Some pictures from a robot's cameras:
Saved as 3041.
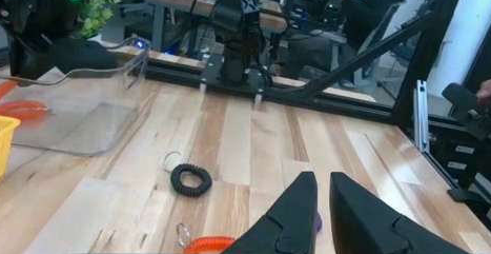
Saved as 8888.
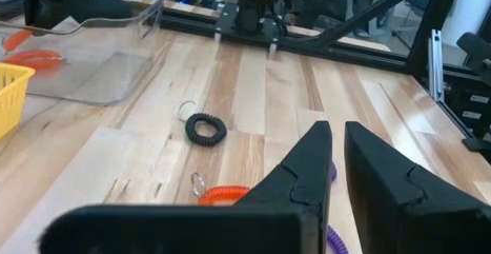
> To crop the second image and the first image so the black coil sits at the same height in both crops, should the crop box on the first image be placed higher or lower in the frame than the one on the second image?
Lower
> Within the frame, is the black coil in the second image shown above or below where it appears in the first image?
Above
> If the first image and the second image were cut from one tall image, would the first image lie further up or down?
Up
